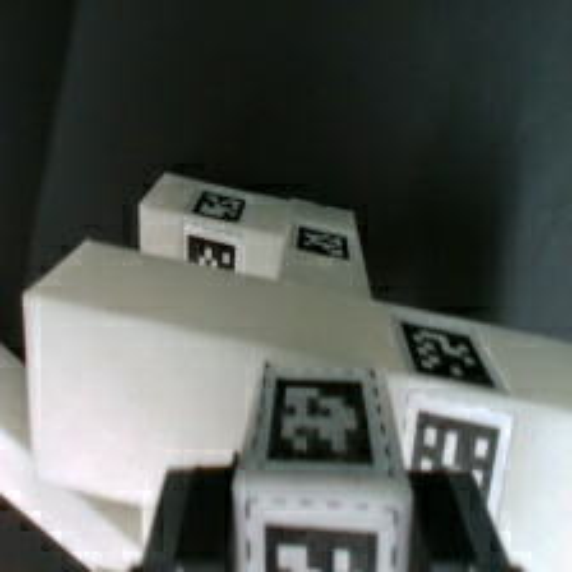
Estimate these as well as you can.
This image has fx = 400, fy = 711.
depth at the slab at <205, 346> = 10 cm
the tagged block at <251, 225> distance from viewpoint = 17 cm
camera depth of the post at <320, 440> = 7 cm
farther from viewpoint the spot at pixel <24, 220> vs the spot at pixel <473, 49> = The spot at pixel <24, 220>
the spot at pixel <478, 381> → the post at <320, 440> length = 5 cm
